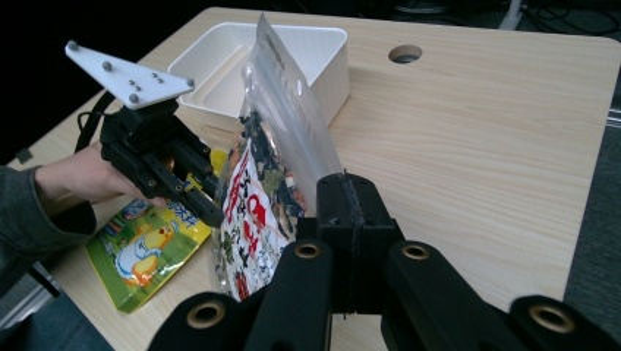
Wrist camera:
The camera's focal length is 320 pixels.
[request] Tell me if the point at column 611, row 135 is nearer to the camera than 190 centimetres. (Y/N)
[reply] Y
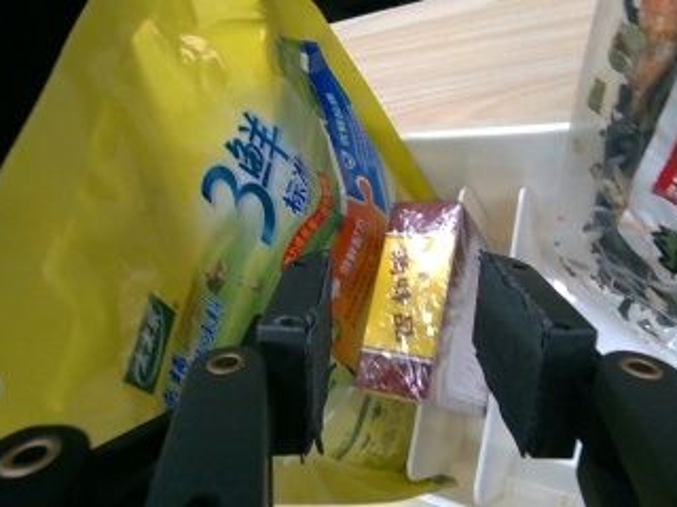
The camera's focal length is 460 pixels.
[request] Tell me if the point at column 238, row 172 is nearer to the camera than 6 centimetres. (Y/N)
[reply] N
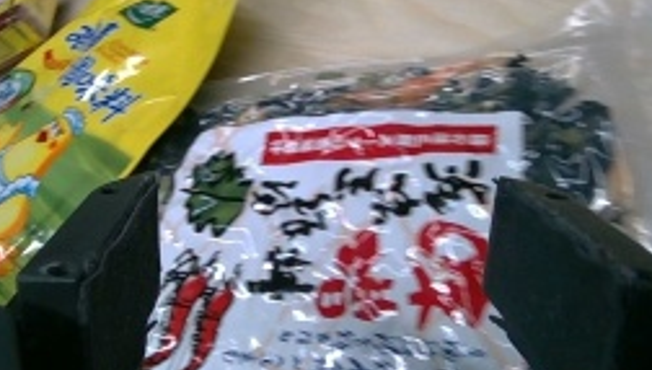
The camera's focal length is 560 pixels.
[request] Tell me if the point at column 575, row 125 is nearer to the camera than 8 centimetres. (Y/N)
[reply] N
